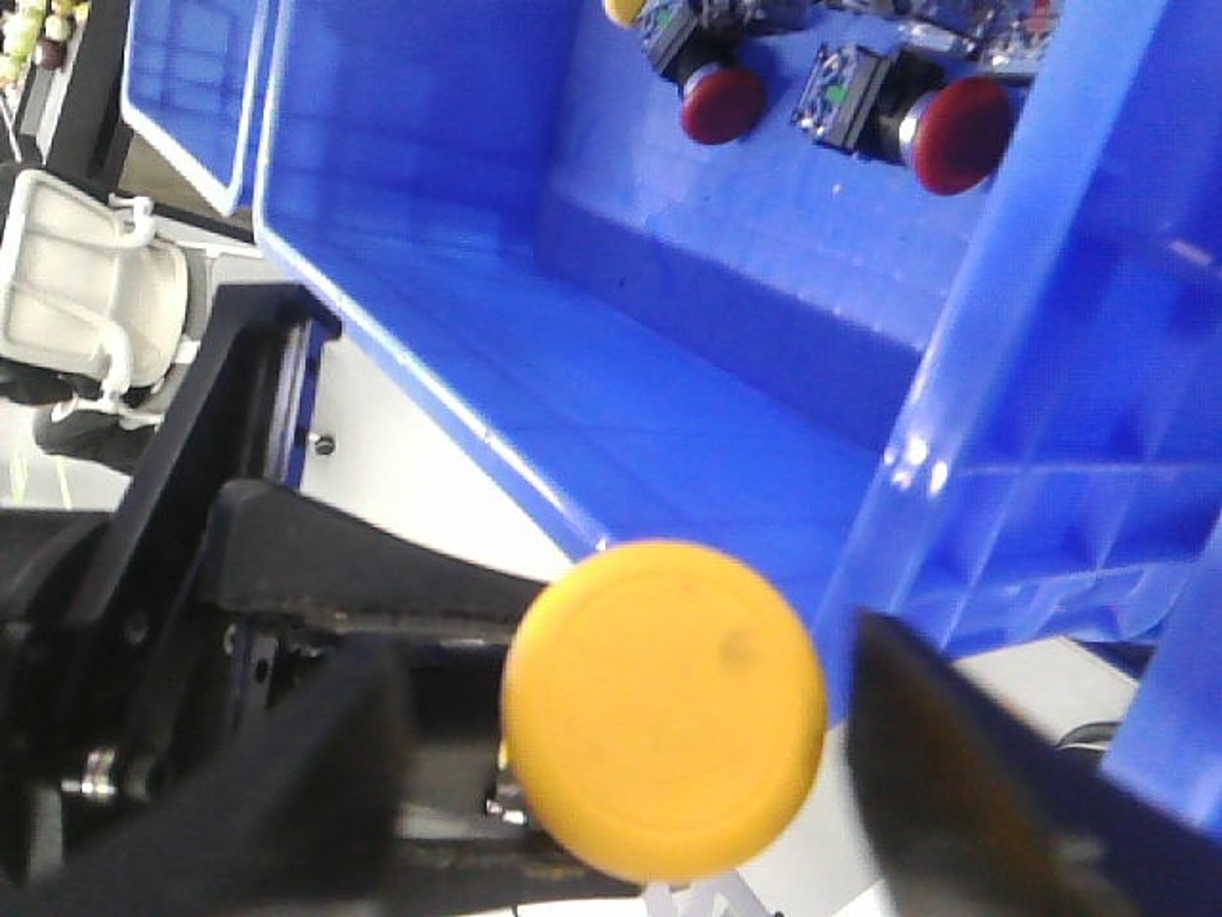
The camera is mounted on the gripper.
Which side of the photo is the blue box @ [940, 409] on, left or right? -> Right.
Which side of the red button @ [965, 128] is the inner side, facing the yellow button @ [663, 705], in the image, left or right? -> Left.
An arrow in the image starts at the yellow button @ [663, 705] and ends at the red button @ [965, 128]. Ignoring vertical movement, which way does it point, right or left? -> Right.
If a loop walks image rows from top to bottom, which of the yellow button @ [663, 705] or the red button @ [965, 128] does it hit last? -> The yellow button.
